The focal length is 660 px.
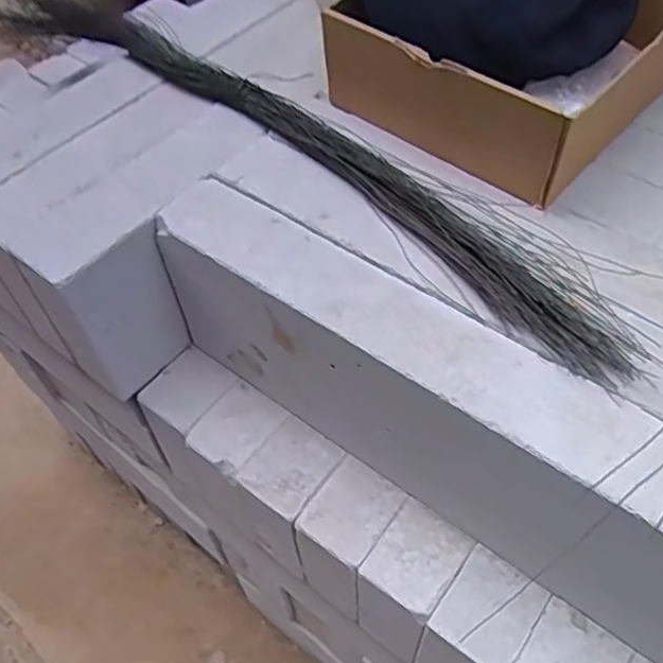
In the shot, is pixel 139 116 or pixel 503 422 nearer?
pixel 503 422

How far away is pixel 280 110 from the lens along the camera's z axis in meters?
0.622

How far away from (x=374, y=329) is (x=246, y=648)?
102.8 centimetres

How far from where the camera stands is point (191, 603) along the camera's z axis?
1367mm

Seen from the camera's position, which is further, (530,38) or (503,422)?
(530,38)

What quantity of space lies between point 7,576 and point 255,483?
1.104 meters

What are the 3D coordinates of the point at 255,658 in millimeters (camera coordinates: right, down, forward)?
(-147, 629, 1278)

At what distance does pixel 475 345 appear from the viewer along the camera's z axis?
49.0 cm

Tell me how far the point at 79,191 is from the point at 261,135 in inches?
6.99

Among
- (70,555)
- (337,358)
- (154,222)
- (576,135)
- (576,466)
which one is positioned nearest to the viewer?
(576,466)

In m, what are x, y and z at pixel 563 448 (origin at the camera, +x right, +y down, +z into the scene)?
(0.154, 0.077, 0.436)

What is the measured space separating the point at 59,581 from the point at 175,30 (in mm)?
1205

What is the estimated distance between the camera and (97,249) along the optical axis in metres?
0.570

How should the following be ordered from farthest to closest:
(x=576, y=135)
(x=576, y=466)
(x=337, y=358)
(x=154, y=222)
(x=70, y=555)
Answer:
(x=70, y=555) > (x=337, y=358) > (x=154, y=222) > (x=576, y=135) > (x=576, y=466)

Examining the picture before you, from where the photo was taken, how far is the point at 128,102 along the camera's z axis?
690mm

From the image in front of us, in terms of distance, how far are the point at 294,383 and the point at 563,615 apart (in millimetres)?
316

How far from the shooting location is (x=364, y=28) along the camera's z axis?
559 millimetres

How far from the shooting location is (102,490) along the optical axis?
1.512 meters

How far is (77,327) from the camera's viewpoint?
608mm

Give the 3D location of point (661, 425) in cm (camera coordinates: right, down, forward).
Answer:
(22.2, 6.4, 44.1)

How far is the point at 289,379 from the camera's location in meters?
0.651

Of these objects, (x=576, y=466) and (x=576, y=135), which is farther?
(x=576, y=135)
